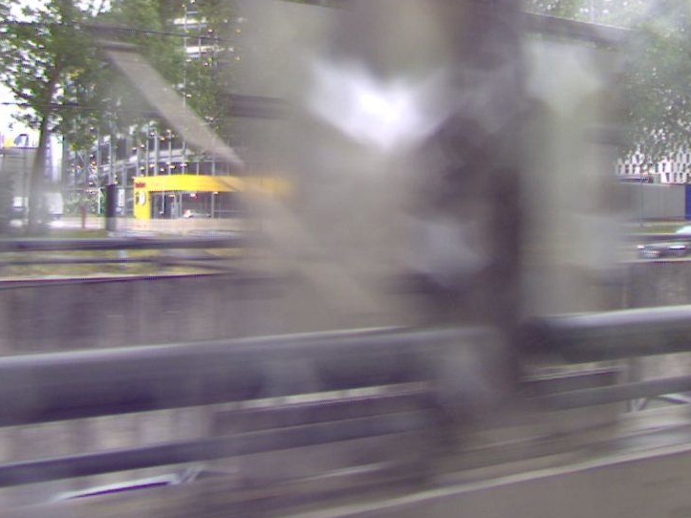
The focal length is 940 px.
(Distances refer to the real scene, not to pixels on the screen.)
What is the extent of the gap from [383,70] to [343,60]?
189cm

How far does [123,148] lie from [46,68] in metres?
17.2

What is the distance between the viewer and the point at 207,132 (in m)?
46.2

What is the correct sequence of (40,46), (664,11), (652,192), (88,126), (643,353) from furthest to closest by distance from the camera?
(652,192), (664,11), (88,126), (40,46), (643,353)

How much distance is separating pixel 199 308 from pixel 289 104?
30405 millimetres

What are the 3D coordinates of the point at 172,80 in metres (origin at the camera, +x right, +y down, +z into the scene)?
(-6.92, -6.80, 36.62)

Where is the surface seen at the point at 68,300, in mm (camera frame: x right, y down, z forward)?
(-2948, 426, 9802)

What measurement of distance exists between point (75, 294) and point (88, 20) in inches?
981

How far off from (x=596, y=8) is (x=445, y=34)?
18.1 metres

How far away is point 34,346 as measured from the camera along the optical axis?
9.63 meters

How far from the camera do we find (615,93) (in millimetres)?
49695

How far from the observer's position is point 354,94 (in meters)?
40.9

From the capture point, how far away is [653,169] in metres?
79.4

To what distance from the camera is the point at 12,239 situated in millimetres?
9543

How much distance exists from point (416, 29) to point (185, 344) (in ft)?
112

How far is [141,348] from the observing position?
10304 millimetres

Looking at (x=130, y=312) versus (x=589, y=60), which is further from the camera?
(x=589, y=60)

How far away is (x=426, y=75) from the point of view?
1770 inches

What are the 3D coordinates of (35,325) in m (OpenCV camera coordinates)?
(-3.23, 0.66, 9.60)

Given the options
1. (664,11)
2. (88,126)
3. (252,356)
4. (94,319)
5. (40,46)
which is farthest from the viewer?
(664,11)

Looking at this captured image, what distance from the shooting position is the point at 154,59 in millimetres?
39361

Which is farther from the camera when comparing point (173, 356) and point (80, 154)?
point (80, 154)

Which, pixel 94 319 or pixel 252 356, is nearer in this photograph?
pixel 94 319
